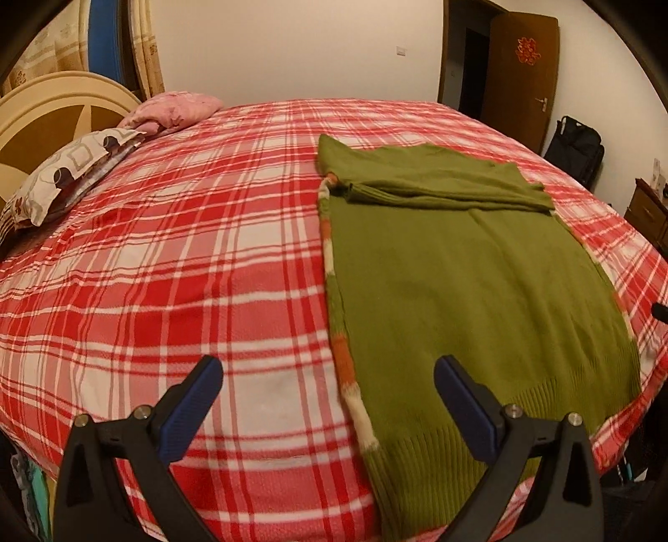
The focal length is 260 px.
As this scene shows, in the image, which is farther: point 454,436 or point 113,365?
point 113,365

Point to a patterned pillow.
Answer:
(67, 175)

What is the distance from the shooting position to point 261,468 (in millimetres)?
122

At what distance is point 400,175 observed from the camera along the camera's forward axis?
331mm

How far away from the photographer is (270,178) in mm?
345

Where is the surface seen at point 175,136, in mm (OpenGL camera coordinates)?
(-510, 496, -644)

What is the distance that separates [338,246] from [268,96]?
6.833 feet

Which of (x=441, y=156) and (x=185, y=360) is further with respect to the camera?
(x=441, y=156)

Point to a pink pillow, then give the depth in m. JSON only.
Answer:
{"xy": [175, 110], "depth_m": 0.746}

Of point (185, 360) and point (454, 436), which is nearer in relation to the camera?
point (454, 436)

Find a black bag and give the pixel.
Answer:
(578, 146)

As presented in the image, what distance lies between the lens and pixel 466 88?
2.752m

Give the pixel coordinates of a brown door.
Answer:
(524, 75)

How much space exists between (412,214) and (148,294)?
0.290 m

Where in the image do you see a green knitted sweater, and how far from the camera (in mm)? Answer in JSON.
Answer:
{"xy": [472, 287], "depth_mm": 197}

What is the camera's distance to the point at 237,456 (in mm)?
126

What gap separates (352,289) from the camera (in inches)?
7.67

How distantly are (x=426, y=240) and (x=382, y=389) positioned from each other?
15.6 cm

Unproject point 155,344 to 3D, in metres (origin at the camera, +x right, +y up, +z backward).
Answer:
(-0.134, -0.048, -0.165)

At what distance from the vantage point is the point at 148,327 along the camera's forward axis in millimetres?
173

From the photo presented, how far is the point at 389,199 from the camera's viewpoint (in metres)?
0.282

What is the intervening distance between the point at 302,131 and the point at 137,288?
1.662ft

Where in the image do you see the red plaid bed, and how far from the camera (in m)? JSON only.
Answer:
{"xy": [167, 258], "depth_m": 0.229}
